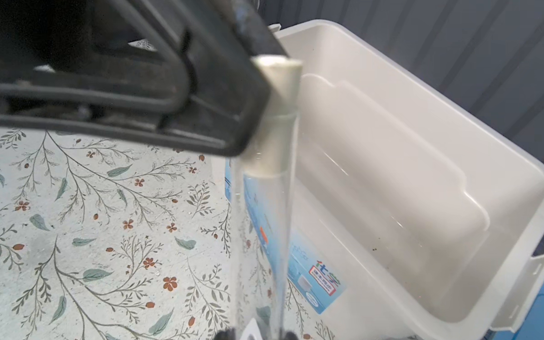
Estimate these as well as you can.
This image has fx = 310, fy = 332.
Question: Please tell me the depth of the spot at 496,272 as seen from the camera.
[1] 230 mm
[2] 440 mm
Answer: 1

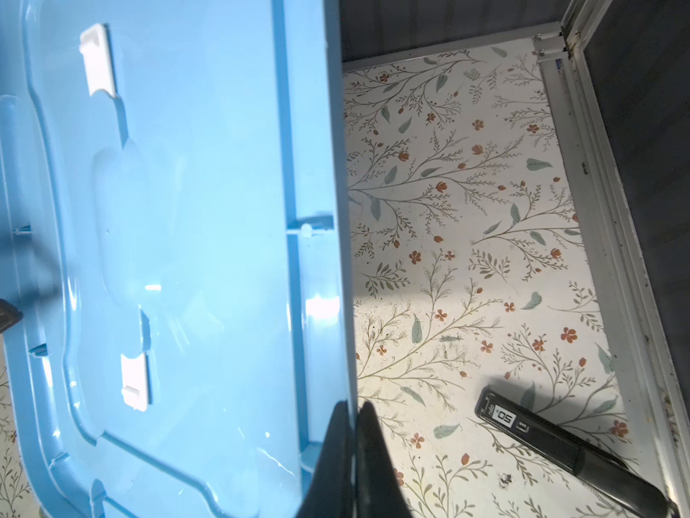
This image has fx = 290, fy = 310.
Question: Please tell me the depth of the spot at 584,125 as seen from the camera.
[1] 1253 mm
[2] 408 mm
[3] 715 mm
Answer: 2

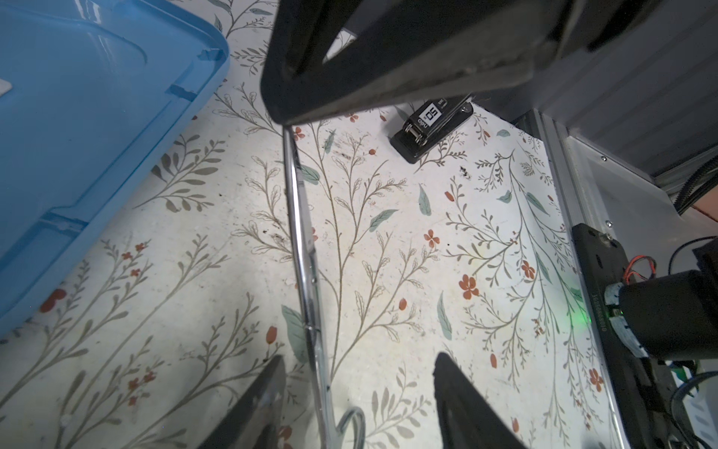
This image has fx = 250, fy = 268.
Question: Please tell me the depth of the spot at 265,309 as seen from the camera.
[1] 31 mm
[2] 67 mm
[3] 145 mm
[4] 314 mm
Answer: 3

